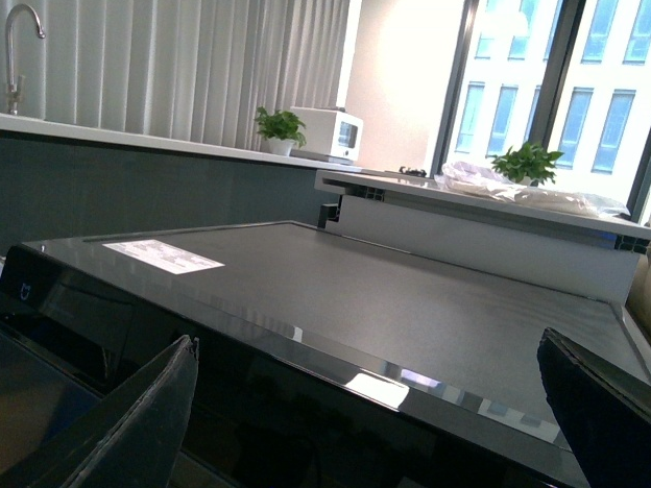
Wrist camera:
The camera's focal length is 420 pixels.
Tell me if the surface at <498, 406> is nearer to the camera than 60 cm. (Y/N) Y
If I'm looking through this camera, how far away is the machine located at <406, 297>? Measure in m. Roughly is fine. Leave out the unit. 0.50
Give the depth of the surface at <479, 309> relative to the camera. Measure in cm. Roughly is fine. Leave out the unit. 50
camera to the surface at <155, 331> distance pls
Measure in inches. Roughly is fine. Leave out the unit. 13
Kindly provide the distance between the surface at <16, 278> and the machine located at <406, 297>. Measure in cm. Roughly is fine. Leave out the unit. 41
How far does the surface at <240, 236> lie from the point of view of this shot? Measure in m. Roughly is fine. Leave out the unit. 0.68
